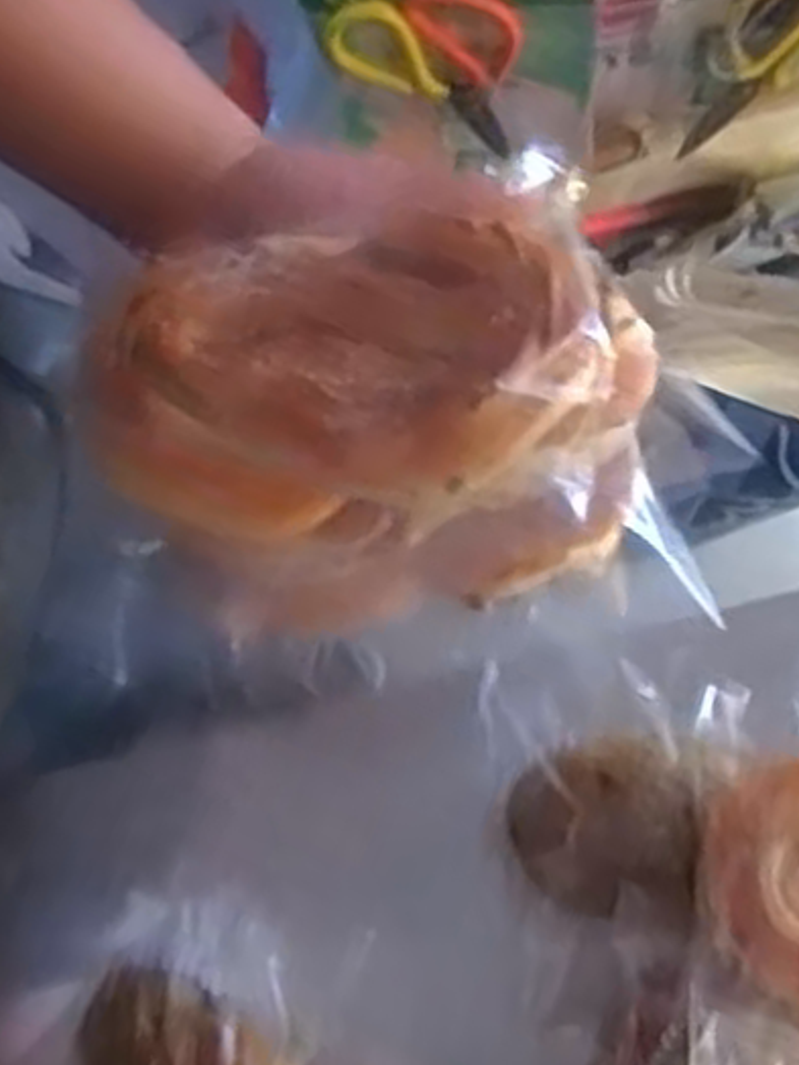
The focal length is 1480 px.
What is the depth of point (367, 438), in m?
0.442
